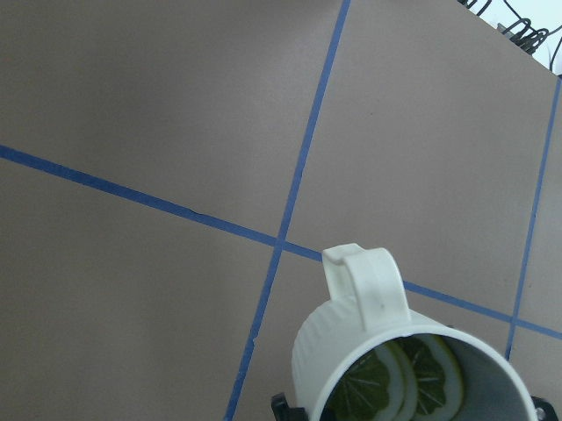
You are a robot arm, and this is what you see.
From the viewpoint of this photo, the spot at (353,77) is 48.7 centimetres away.
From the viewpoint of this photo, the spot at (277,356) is 43.2 centimetres away.
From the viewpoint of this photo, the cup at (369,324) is 17.3 centimetres away.
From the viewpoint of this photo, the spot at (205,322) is 40.2 centimetres away.
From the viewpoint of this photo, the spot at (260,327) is 42.5 centimetres away.
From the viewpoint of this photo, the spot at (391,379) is 21.7 centimetres away.
